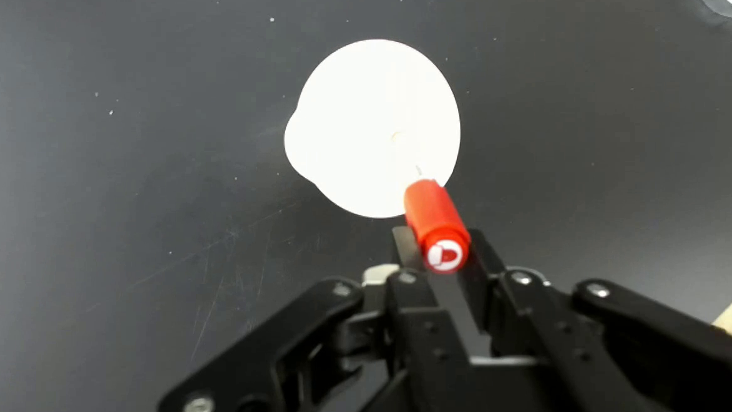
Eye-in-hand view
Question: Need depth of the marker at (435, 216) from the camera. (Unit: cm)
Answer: It's roughly 16 centimetres from the lens.

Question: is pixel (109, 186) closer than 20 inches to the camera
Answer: Yes

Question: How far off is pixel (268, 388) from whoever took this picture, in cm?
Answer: Roughly 9 centimetres.

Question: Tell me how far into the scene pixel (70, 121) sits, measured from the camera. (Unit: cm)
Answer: About 27 centimetres from the camera.

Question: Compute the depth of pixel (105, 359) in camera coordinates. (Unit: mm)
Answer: Estimated at 293 millimetres.

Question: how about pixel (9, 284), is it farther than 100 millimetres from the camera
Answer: Yes

